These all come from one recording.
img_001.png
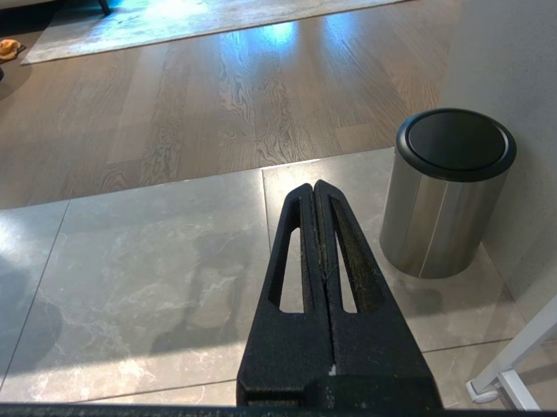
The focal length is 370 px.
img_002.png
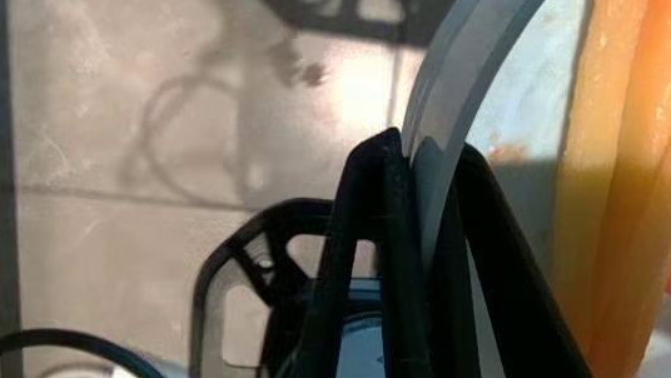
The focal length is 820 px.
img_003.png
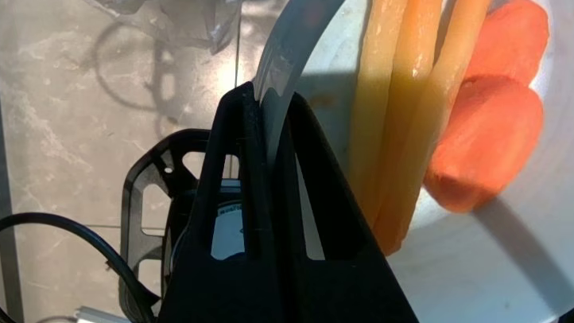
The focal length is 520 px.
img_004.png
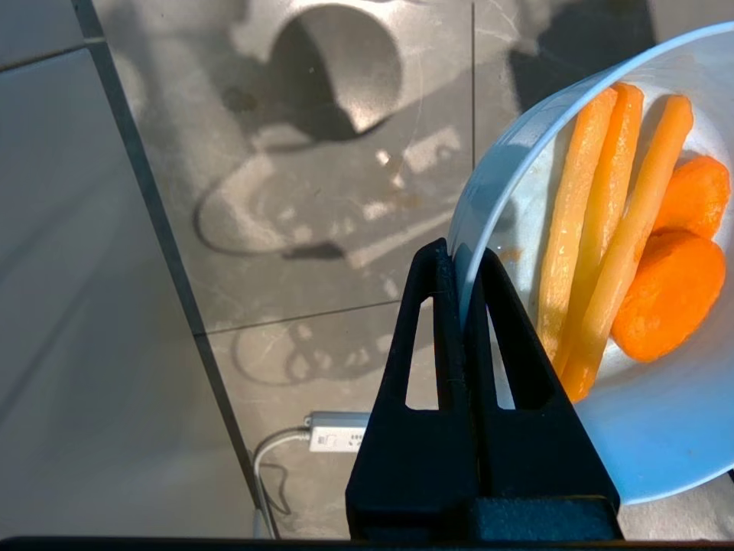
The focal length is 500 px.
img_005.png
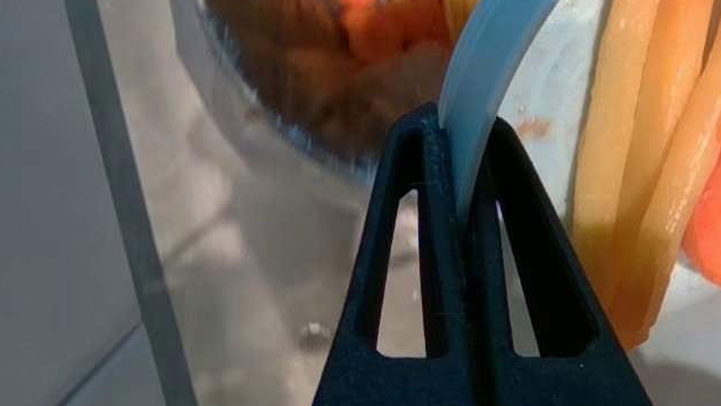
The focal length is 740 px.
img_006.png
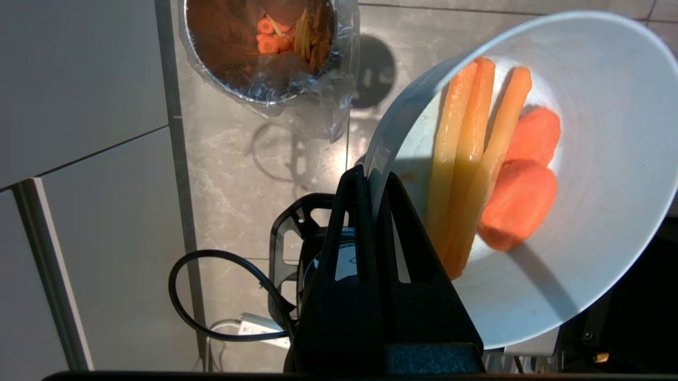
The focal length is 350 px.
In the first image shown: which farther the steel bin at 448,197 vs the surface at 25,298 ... The surface at 25,298
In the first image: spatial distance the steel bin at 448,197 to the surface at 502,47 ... 12 inches
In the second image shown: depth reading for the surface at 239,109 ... 31 inches
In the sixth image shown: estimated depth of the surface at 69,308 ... 17 inches
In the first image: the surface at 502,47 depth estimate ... 26 inches
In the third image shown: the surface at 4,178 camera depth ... 32 inches
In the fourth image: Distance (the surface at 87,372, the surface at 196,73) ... 13 inches
